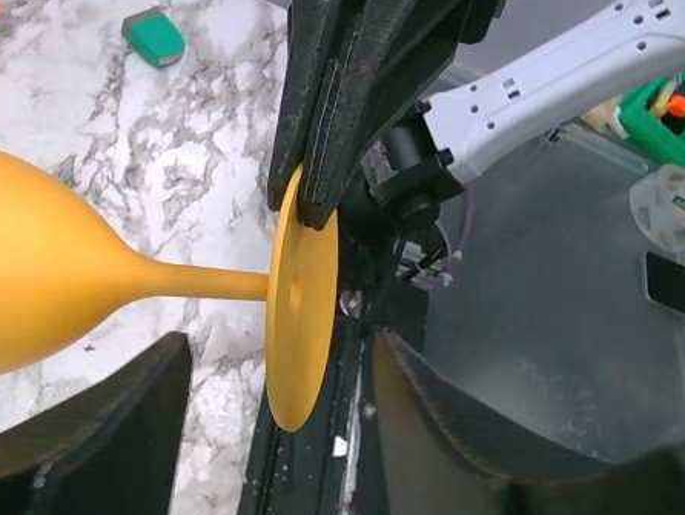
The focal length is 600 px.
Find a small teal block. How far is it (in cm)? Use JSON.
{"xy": [154, 37], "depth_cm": 57.7}
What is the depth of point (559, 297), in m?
0.679
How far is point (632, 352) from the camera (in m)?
0.690
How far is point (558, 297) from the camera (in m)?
0.678
